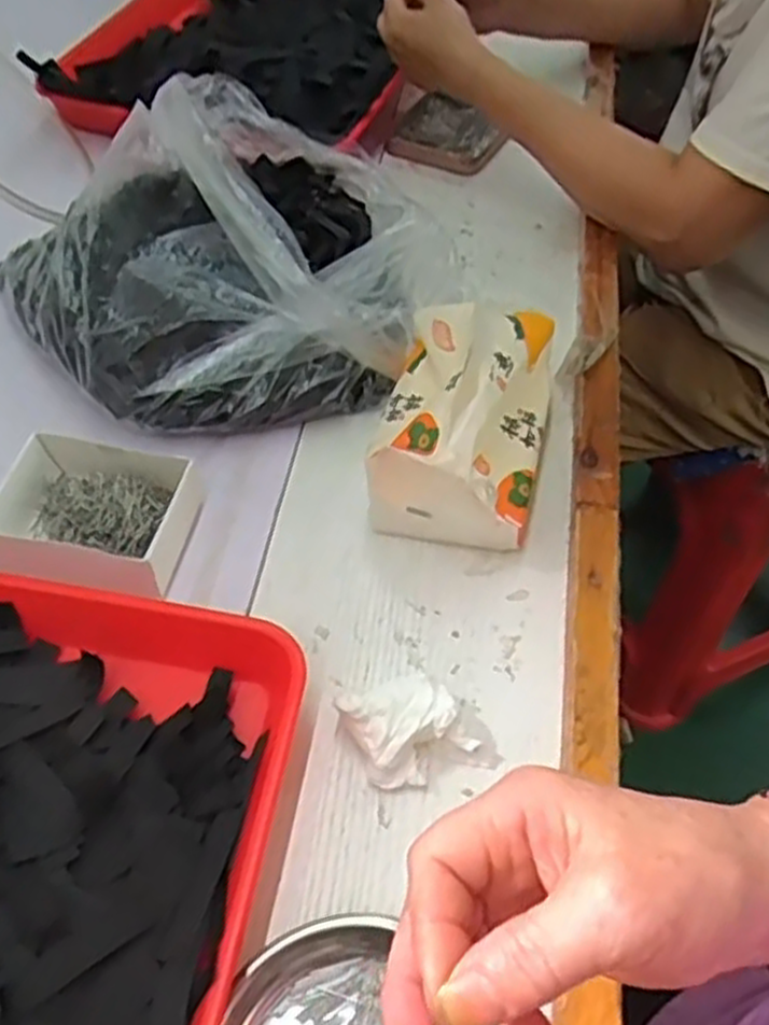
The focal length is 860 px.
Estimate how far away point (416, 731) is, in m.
0.419
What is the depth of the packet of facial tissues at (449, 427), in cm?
51.9
